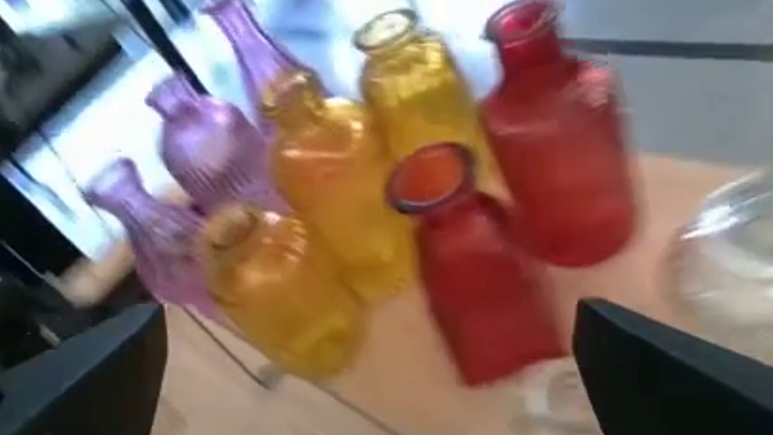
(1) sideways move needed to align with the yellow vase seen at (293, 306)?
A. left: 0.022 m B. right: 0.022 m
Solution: A.
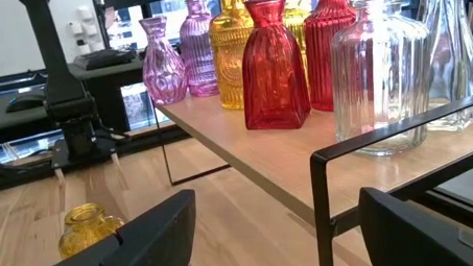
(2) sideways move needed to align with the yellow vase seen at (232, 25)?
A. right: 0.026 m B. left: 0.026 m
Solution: B.
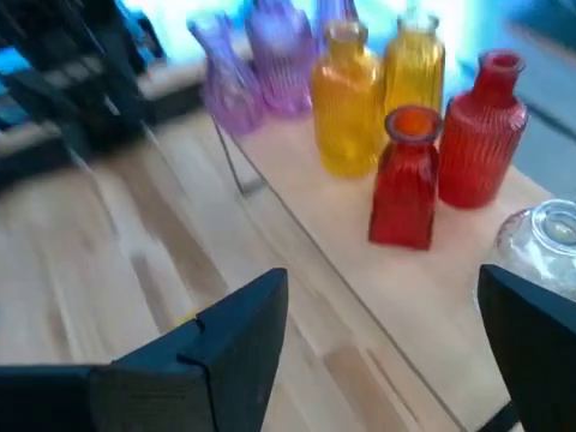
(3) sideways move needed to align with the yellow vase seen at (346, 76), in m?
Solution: Left: 0.012 m.
